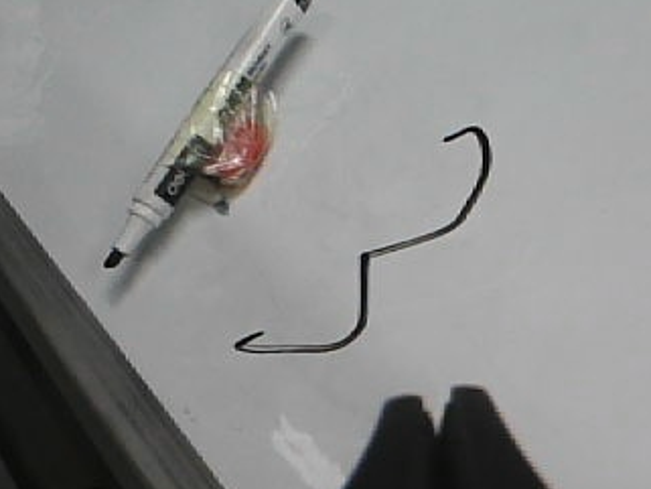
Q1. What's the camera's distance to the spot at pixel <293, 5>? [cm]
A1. Roughly 40.1 centimeters.

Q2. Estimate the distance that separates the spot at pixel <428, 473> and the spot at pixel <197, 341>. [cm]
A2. They're about 27.3 centimeters apart.

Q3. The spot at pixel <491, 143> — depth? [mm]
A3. Roughly 345 millimeters.

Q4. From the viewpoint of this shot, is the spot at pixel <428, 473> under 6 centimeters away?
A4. No

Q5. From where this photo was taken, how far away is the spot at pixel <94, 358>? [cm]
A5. That's 37.7 centimeters.

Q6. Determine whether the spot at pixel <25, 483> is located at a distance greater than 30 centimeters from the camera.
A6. Yes

